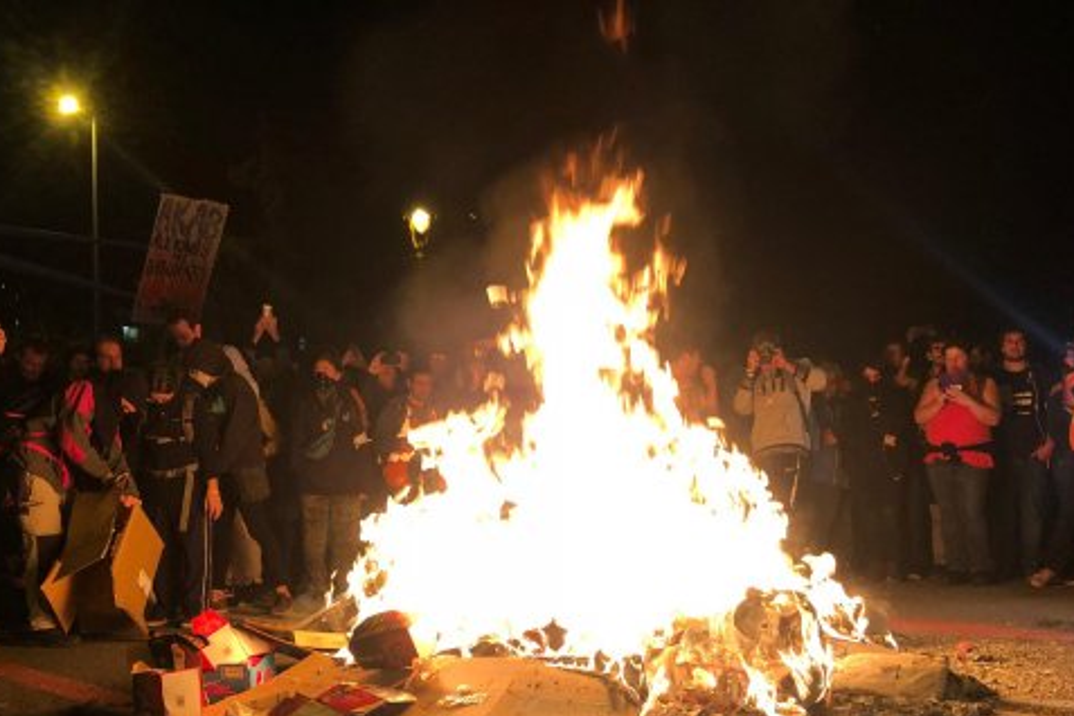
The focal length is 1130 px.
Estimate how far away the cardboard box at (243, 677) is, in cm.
602.5
